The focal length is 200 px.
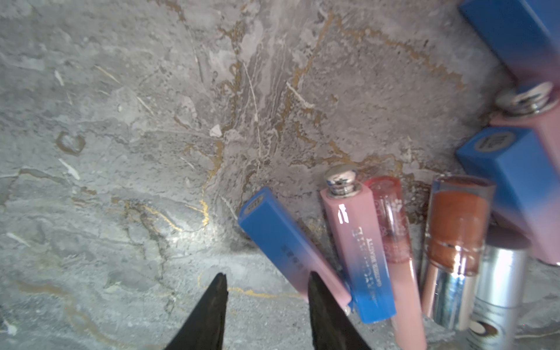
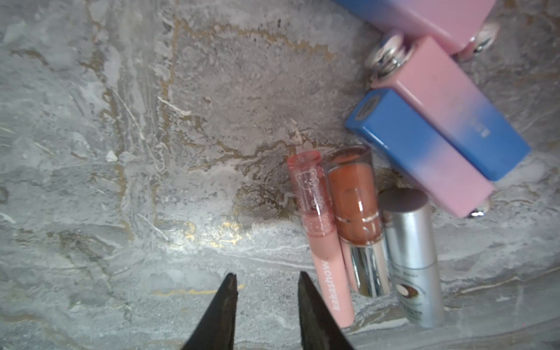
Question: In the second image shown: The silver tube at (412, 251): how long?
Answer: 0.079 meters

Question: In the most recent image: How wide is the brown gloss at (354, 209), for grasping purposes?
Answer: 0.023 meters

